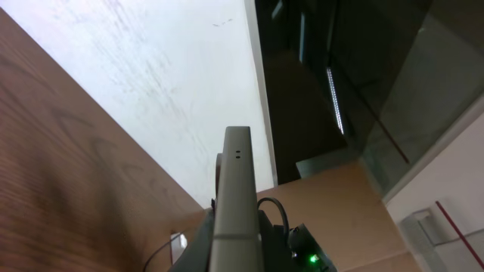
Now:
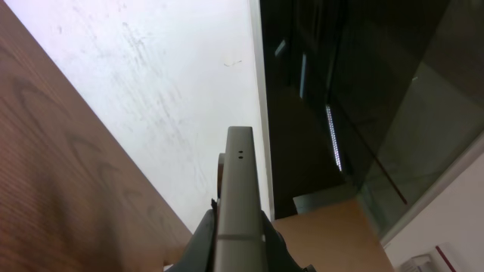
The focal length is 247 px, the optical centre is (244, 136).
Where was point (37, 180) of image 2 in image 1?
[24, 159]
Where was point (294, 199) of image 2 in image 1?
[297, 163]
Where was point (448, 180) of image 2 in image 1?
[452, 137]
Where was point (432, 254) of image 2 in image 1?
[432, 208]
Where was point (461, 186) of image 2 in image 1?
[464, 142]
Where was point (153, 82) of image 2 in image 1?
[138, 49]
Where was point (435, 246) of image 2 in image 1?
[435, 201]
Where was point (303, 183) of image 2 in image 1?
[305, 148]
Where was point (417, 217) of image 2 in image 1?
[418, 175]
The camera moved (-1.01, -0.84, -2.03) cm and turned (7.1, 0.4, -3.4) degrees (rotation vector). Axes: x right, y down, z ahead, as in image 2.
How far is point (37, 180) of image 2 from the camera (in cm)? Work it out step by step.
Same point in image 1: (24, 159)
Lens distortion: small
With the camera's turn undone = (24, 159) rotated by (-7.1, -0.4, 3.4) degrees = (15, 177)
Shift in x = 15 - 37 = -22 px
Pixels from centre = 15 - 244 = -229 px
Depth = (focal length × move right - pixels from centre × move ahead) / shift = (247 × (-1.01) - (-229) × (-2.03)) / (-22) = (-249.47 - 464.87) / (-22) = -714.34 / (-22) = 32.5 cm
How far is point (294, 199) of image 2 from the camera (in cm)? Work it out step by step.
Same point in image 1: (297, 163)
Lens distortion: small
With the camera's turn undone = (297, 163) rotated by (-7.1, -0.4, 3.4) degrees = (294, 198)
Shift in y = 198 - 199 = -1 px, too small to triangulate
Depth by eye ≈ 119.0 cm
